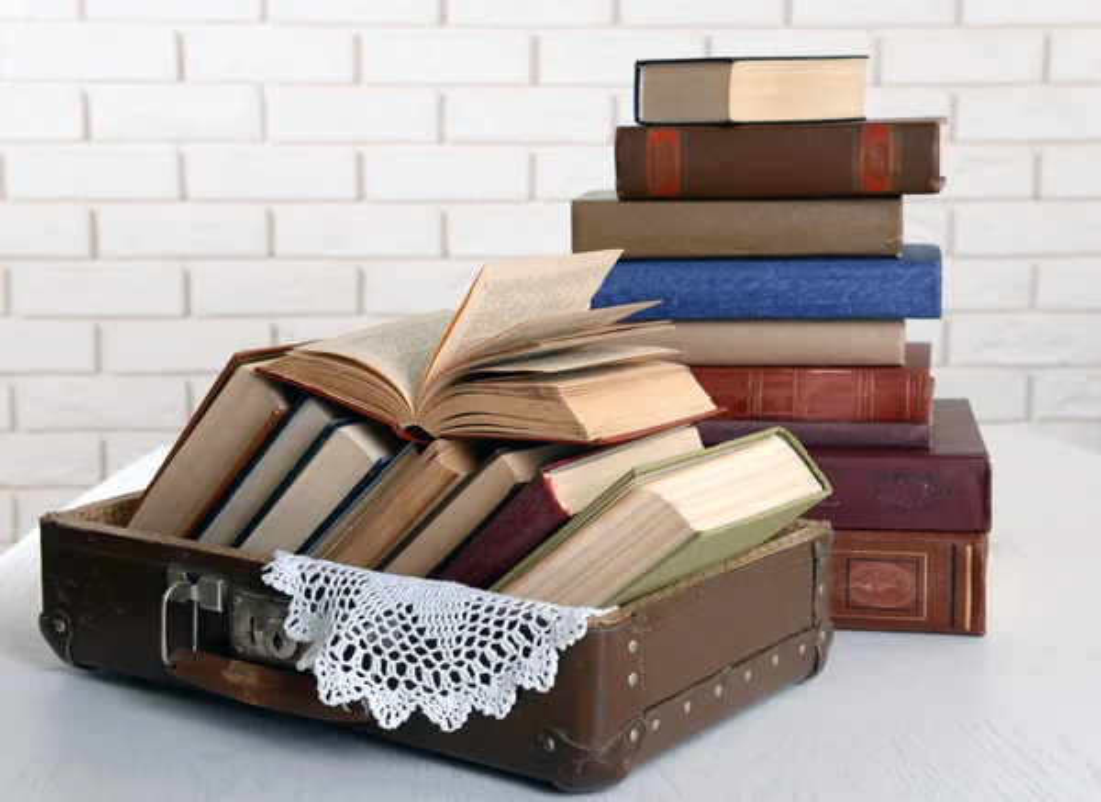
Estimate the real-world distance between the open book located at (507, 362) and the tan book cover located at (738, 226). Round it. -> 0.3 metres
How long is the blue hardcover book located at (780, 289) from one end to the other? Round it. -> 0.2 metres
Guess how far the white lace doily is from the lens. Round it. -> 1.3 metres
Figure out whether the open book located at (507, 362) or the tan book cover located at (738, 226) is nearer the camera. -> The open book
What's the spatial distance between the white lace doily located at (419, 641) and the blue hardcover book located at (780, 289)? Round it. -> 0.4 metres
